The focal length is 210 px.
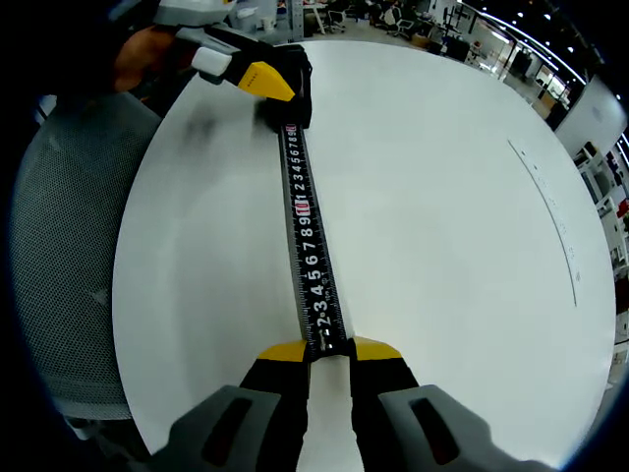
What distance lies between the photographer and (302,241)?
13.5 cm

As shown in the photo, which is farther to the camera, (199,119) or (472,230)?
(199,119)

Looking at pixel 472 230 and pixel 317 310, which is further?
pixel 472 230

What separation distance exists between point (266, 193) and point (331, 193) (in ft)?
0.18

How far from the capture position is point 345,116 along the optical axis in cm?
20.6

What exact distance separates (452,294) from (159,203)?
283mm

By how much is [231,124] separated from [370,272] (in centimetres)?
22.6

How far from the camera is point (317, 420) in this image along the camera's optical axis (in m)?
0.10

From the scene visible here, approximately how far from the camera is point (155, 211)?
0.531ft

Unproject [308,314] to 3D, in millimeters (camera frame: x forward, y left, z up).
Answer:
(118, 8, -43)

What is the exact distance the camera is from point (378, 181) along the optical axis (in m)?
0.17

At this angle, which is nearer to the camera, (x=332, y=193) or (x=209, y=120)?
(x=332, y=193)

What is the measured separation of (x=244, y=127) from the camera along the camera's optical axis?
0.20 meters

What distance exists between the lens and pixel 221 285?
0.14 m

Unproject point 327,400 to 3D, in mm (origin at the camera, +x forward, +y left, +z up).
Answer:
(109, -3, -105)

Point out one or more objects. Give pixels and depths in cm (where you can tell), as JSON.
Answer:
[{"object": "grey mesh chair", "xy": [69, 247]}, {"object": "blade", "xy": [307, 237], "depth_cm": 13.6}]

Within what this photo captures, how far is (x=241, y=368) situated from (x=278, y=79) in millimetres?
226

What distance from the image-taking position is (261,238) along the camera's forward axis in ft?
0.50
